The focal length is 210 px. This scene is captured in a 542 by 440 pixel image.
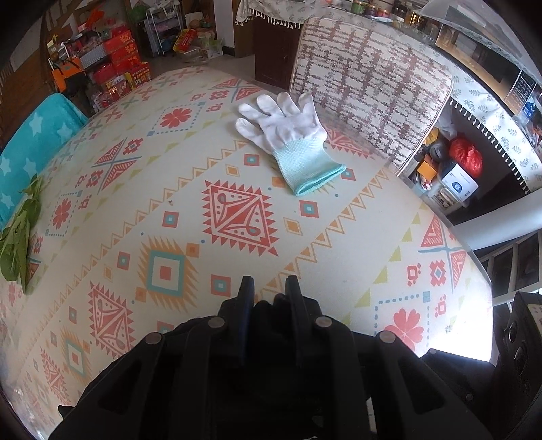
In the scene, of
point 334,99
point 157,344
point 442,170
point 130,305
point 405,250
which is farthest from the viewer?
point 442,170

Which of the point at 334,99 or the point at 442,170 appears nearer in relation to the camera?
the point at 334,99

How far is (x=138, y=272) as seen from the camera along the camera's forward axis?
0.178 meters

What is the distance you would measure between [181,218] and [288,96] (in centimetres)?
22.8

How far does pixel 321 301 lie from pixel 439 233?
0.183 meters

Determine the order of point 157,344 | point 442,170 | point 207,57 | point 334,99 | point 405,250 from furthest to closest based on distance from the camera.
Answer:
point 207,57 > point 442,170 > point 334,99 > point 405,250 > point 157,344

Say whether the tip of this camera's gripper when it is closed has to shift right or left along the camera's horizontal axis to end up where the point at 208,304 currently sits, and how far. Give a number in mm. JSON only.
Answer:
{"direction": "left", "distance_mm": 54}

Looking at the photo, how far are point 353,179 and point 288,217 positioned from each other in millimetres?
96

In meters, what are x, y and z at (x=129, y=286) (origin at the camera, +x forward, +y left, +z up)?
(0.172, 0.144, -0.061)

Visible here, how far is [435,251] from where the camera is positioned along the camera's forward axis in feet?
0.629

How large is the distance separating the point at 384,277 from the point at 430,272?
6.8cm

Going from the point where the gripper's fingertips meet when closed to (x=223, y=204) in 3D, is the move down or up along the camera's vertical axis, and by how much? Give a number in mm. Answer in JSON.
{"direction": "up", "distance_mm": 58}

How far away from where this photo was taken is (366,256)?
0.624 feet

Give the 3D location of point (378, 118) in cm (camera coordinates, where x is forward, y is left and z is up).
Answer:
(43.4, -28.2, 28.3)

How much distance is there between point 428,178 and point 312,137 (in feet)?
4.037

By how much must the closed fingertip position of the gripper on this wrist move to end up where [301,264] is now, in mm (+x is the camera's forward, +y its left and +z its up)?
(56, -29, 1)

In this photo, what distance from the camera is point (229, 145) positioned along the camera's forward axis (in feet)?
0.804

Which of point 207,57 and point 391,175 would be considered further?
point 207,57

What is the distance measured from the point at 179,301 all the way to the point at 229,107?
0.915ft

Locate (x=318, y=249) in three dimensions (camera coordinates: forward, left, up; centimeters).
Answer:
(19.3, -4.6, -2.1)

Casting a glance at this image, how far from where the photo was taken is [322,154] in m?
0.234

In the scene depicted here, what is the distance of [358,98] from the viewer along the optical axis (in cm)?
42.9

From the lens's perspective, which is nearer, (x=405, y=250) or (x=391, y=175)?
(x=405, y=250)

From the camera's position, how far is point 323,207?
21.1 centimetres

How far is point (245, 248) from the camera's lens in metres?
0.192

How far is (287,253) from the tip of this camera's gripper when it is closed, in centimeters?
6.3

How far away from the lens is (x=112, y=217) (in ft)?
0.663
